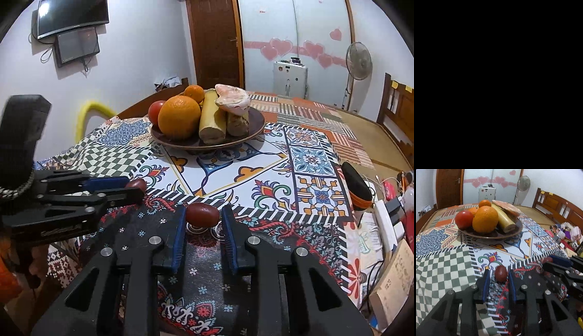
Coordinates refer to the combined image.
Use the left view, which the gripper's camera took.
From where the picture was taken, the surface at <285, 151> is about 220 mm away.
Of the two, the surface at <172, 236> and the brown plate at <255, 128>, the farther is the brown plate at <255, 128>.
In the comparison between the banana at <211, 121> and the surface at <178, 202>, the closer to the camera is the surface at <178, 202>.
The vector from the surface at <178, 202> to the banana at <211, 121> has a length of 111 mm.
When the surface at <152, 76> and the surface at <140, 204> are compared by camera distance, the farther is the surface at <152, 76>.
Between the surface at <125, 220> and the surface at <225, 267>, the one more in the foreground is the surface at <225, 267>.
